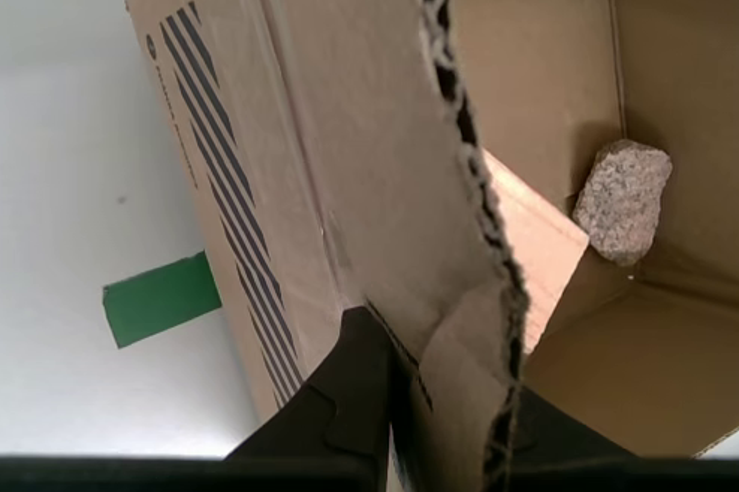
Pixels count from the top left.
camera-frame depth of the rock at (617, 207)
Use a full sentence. From where the picture was taken, the rock at (617, 207) is about 308 mm away.
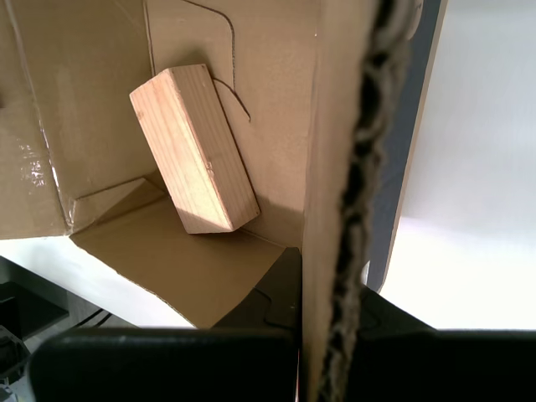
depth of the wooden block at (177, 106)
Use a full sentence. From where the picture was taken, the wooden block at (177, 106) is about 233 mm away.
